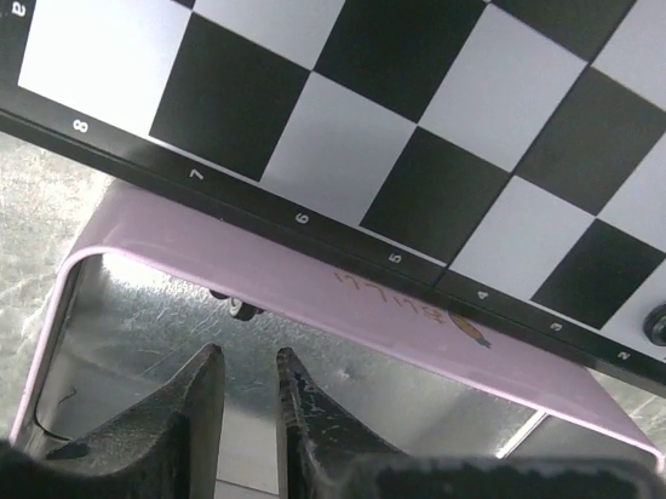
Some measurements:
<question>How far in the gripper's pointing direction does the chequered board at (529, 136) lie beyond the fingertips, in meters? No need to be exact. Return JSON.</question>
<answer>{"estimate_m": 0.04}</answer>
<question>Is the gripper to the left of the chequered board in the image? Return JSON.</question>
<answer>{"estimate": true}</answer>
